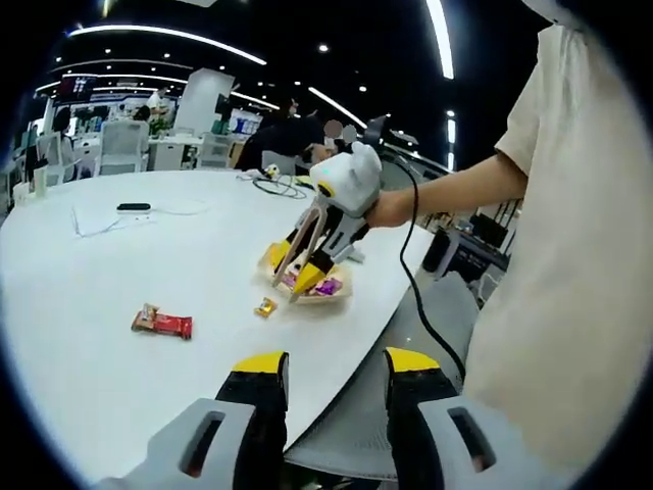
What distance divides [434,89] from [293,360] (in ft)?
13.810

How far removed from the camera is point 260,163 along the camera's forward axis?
1.515 meters

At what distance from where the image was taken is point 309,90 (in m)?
4.066

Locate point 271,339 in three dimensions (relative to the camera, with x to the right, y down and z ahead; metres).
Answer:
(-0.089, 0.133, 0.297)

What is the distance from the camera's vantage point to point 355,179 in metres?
0.233

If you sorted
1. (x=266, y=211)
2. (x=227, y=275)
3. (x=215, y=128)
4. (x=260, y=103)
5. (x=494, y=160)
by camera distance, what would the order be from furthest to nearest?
(x=260, y=103), (x=215, y=128), (x=266, y=211), (x=227, y=275), (x=494, y=160)

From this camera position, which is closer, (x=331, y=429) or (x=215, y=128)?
(x=331, y=429)

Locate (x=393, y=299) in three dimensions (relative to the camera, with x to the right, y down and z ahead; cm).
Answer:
(15.6, 12.3, 52.2)

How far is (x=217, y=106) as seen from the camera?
2696 mm

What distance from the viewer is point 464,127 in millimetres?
3212

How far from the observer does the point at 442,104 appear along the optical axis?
2.974m

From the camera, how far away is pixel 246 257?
18.08 inches

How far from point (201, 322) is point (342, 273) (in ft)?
1.076

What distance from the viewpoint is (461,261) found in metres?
2.516

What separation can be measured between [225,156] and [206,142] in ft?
1.328

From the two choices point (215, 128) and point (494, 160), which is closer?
point (494, 160)

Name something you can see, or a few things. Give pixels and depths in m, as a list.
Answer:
- snack bar [161, 325]: 0.214 m
- desk [153, 265]: 0.310 m
- small candy [265, 306]: 0.344 m
- container [345, 290]: 0.451 m

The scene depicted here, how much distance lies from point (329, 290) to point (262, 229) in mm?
314
